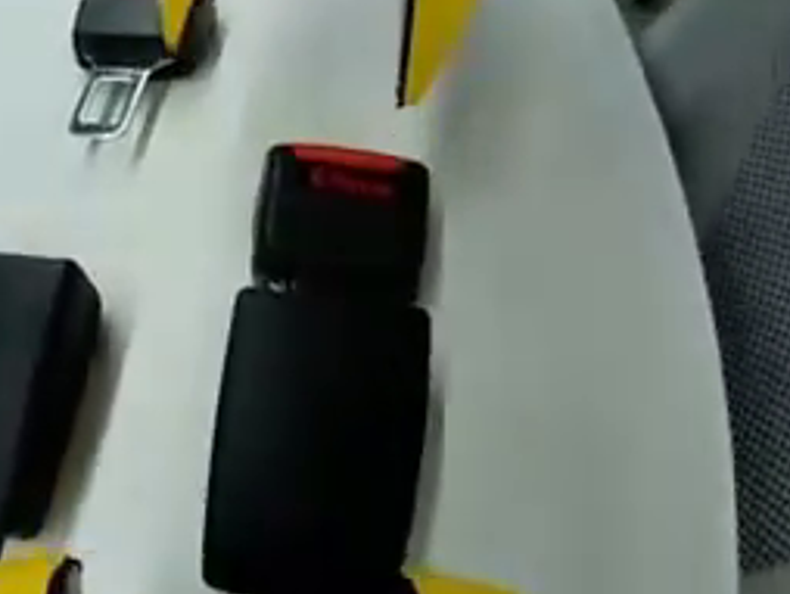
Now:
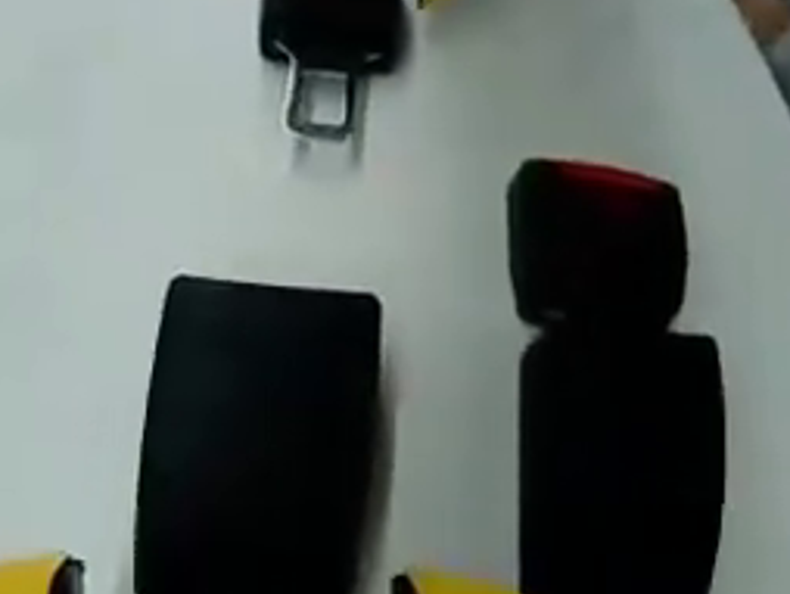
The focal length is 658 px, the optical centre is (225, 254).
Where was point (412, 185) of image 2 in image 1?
[213, 153]
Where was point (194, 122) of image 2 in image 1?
[40, 107]
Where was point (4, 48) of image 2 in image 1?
out of view
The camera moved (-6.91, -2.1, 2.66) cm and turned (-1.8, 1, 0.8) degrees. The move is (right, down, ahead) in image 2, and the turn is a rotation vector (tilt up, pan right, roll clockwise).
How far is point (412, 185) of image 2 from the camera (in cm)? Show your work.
Same point in image 1: (213, 153)
Lens distortion: small
With the camera's turn undone = (213, 153) rotated by (1.8, -1, -0.8) degrees = (200, 132)
Parallax in x = 200 - 412 = -212 px
Pixels from centre = 200 - 225 = -25 px
Depth = (focal length × move right - pixels from centre × move ahead) / parallax = (658 × (-6.91) - (-25) × 2.66) / (-212) = (-4546.78 - (-66.5)) / (-212) = -4480.28 / (-212) = 21.1 cm
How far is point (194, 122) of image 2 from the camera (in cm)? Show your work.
Same point in image 1: (40, 107)
Lens distortion: too large to triangulate
Estimated depth ≈ 22.4 cm
